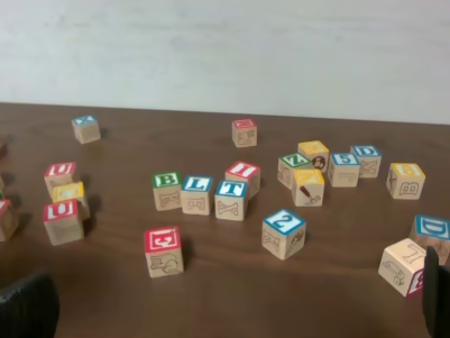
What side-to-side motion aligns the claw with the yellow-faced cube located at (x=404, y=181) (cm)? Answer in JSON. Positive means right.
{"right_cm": 18.3}
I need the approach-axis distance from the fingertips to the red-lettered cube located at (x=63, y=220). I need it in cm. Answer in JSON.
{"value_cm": 21.9}
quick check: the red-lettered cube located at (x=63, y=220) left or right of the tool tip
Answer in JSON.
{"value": "left"}
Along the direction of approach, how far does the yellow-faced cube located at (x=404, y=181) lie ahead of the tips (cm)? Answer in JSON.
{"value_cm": 29.2}
